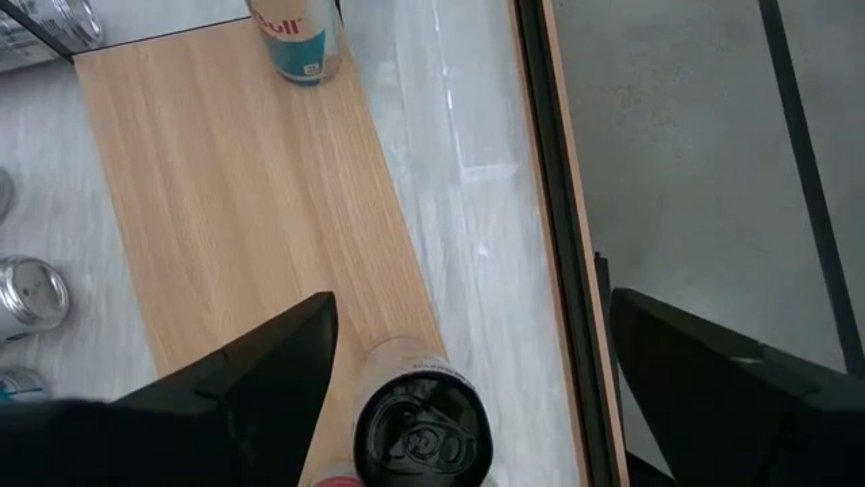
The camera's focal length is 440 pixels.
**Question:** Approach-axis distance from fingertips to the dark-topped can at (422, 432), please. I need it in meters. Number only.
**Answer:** 0.033

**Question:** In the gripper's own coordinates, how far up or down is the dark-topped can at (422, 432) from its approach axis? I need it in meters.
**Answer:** down 0.068

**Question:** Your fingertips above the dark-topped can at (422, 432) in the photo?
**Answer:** yes

